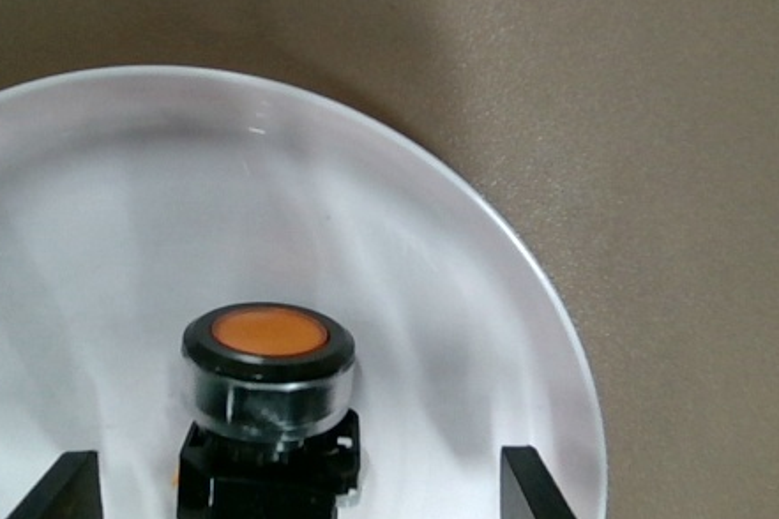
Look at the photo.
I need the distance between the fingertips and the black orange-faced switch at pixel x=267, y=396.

around 4.3cm

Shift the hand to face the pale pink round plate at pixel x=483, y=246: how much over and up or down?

right 4.0cm; up 5.5cm

